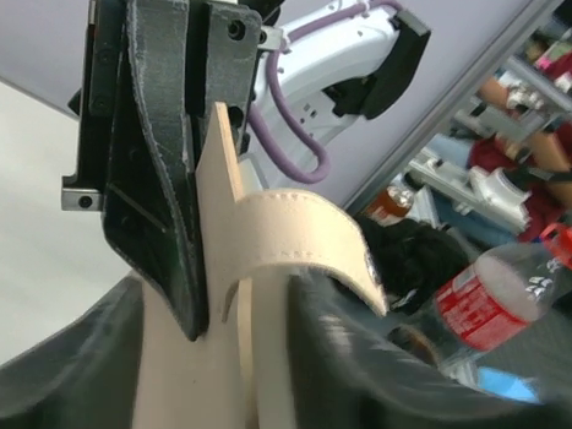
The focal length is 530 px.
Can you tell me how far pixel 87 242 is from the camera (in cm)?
68.5

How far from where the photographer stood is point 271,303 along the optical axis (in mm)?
148

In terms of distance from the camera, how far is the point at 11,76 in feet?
2.88

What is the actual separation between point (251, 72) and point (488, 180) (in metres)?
1.47

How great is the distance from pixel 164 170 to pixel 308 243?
0.227 feet

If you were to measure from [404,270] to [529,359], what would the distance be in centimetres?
230.7

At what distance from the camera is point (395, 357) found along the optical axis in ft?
0.30

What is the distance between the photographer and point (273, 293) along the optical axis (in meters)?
0.15

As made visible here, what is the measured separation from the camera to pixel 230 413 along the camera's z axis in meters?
0.14

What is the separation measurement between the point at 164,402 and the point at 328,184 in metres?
0.82

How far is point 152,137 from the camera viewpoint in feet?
0.59

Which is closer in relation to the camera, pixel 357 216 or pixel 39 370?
pixel 39 370

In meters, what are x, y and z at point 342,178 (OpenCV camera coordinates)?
(0.098, -0.065, 0.981)

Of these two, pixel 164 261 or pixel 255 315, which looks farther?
pixel 164 261

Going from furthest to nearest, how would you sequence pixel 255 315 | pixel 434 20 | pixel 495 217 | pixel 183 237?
pixel 495 217 > pixel 434 20 > pixel 183 237 > pixel 255 315

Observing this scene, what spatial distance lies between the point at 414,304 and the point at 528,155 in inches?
33.29

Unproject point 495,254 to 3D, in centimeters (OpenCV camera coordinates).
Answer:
(27.9, 5.4, 75.4)

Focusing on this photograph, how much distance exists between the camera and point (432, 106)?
2.939 ft

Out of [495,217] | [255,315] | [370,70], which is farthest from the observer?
[495,217]

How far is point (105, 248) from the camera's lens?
2.287 ft

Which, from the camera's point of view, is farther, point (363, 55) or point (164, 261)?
point (363, 55)

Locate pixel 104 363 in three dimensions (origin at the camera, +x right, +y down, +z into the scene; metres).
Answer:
(-0.033, 0.027, 0.093)

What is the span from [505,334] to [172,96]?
0.67m
